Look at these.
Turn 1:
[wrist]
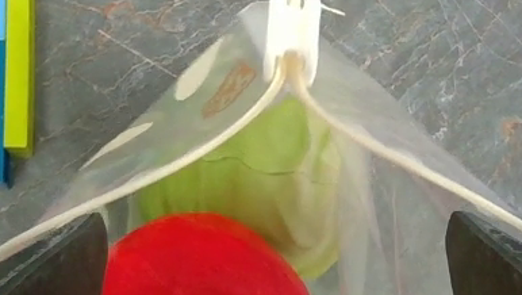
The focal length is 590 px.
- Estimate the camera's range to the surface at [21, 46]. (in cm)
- 26.6 centimetres
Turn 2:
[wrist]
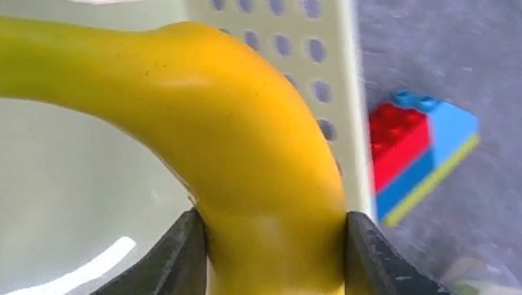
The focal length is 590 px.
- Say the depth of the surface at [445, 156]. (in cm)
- 34.9 centimetres
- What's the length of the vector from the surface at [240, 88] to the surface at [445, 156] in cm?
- 25.8 centimetres
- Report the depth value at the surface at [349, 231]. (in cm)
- 13.0 centimetres
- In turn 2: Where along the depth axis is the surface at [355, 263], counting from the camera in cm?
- 11.8 centimetres
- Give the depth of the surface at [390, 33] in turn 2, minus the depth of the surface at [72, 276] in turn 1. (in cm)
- 21.1 centimetres
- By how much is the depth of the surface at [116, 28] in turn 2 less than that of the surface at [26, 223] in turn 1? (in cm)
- 6.4 centimetres
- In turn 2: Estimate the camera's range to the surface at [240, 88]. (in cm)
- 11.9 centimetres
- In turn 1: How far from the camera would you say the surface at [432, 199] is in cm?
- 35.0 centimetres
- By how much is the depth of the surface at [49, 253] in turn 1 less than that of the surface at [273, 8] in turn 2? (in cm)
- 8.5 centimetres
